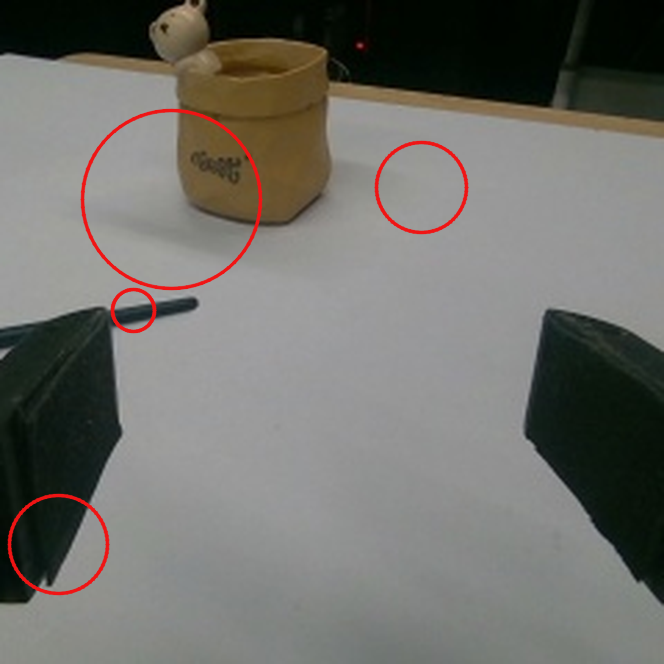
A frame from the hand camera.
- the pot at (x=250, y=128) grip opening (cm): 7.6
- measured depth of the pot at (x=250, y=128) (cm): 28.9
